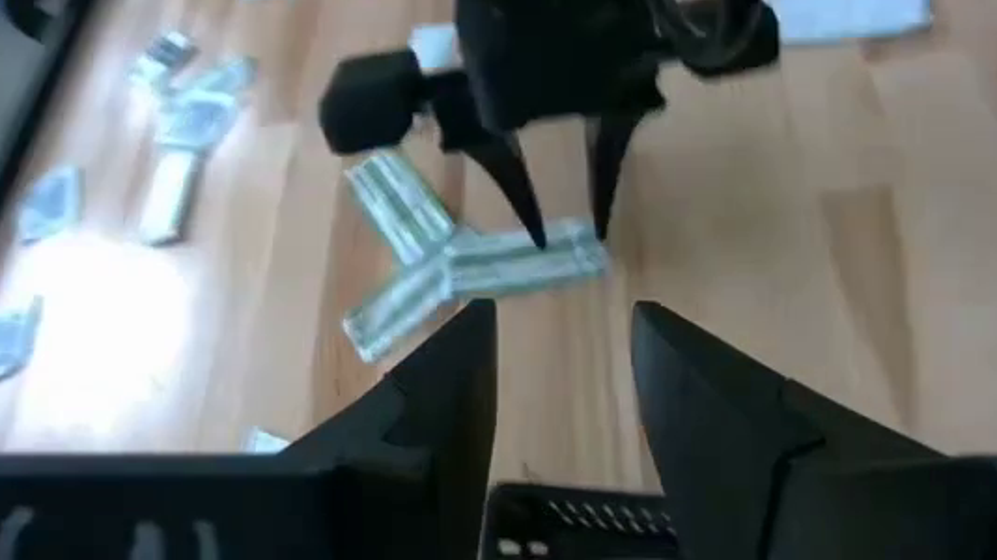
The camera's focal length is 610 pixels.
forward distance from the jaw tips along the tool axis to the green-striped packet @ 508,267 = 0.20 meters
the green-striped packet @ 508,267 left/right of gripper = left
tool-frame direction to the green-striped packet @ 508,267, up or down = down
